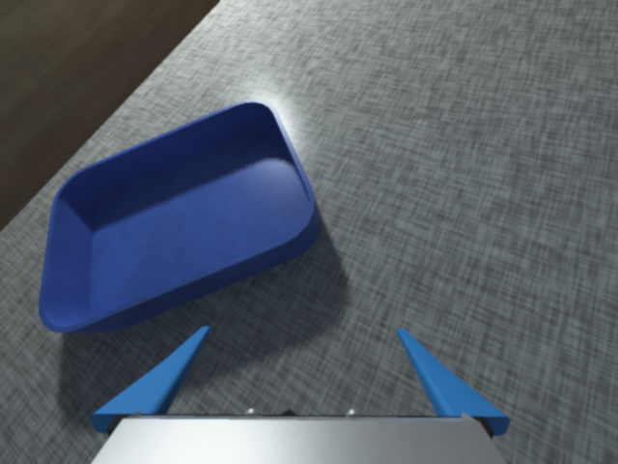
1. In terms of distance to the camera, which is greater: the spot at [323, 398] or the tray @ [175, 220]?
tray @ [175, 220]
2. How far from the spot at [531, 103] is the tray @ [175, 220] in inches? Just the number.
15.0
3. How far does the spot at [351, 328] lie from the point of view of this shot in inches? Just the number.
7.2
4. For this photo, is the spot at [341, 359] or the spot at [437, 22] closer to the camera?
spot at [341, 359]
